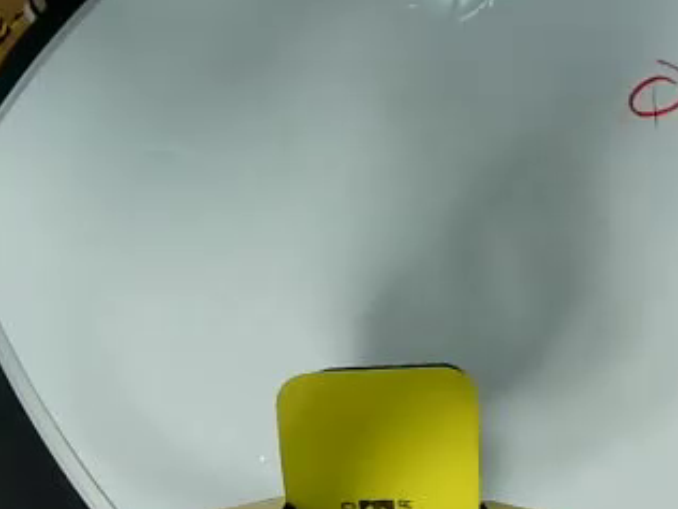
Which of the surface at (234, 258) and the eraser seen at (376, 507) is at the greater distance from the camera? The surface at (234, 258).
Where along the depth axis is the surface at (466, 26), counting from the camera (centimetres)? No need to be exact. 19 centimetres.
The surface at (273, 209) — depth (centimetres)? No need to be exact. 19 centimetres.
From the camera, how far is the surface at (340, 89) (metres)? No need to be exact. 0.20 metres.
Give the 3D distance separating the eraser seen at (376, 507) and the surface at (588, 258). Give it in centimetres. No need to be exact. 13 centimetres.
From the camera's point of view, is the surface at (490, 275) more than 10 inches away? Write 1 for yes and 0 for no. 0
